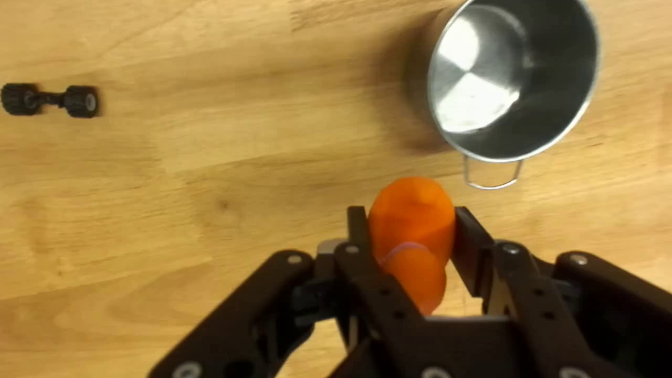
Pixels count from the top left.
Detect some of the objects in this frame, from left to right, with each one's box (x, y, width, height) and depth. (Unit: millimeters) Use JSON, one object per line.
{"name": "black toy wheel axle", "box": [1, 83, 98, 35], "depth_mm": 243}
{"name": "stainless steel pot", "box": [411, 0, 189, 190], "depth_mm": 275}

